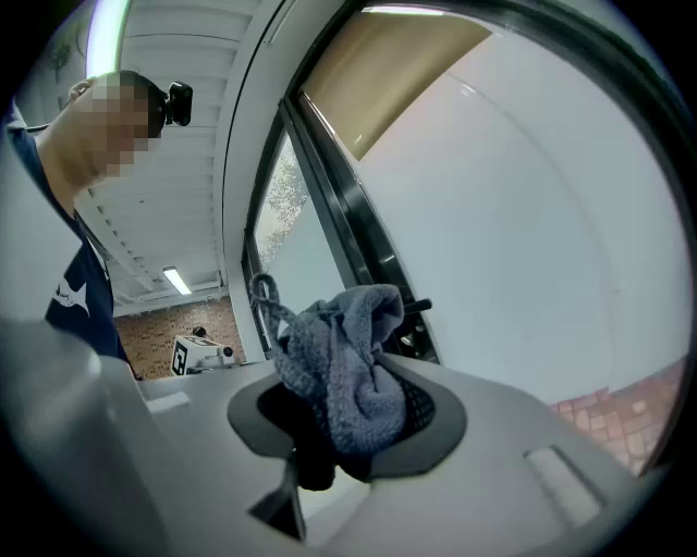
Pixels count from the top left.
line length pixel x=338, y=124 to pixel x=489, y=332 (millimetres)	816
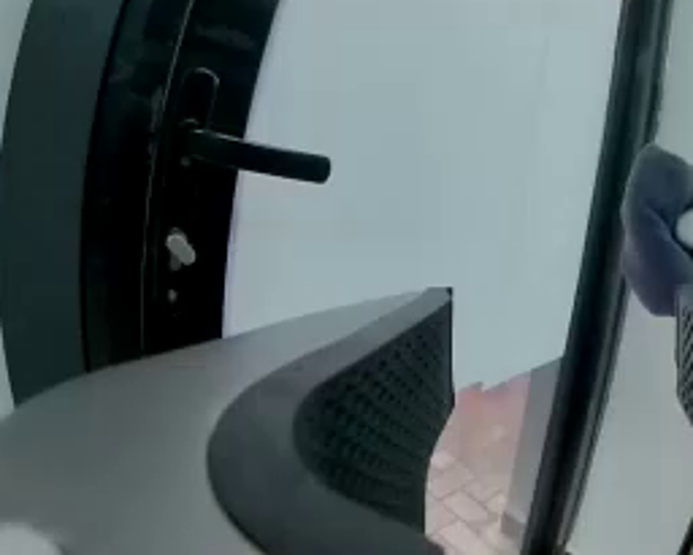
line length pixel x=437, y=266 to the cloth at x=661, y=223 (millimetres)	413
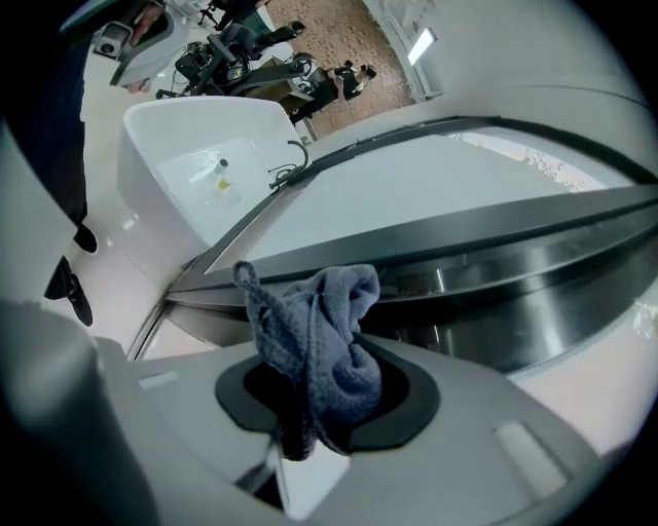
line length pixel x=418, y=261 to pixel x=338, y=263 (millimetres)	97
